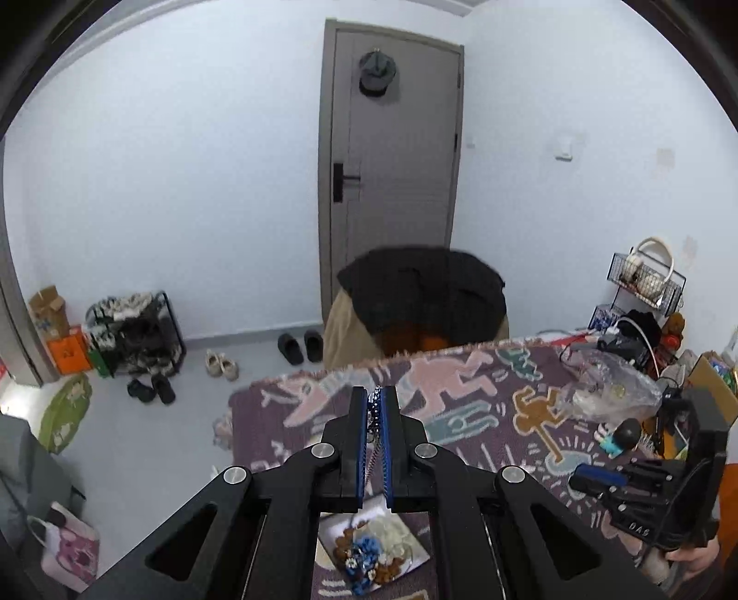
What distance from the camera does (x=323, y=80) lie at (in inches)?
43.59

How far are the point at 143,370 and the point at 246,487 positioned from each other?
198.3 cm

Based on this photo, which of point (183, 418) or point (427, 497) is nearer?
point (427, 497)

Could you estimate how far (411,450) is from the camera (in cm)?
8.3

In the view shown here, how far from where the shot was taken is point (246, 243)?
4.939 ft

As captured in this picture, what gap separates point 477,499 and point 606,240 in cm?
115.5

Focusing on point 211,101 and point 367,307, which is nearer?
point 367,307

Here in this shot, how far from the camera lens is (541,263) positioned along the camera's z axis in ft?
3.701

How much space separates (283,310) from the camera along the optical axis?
1.810 meters

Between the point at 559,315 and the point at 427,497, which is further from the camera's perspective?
the point at 559,315

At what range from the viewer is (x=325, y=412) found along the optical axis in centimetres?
49.6

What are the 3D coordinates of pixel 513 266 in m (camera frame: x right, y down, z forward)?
(0.731, -0.283, 1.318)

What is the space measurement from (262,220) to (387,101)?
1004 millimetres

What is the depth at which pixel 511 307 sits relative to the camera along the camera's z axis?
1.378 metres

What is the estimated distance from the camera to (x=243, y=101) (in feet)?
3.481

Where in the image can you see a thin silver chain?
(375,417)

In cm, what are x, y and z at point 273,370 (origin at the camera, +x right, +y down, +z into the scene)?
(-59.8, 29.9, 163.9)

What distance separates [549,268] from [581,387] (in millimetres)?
782
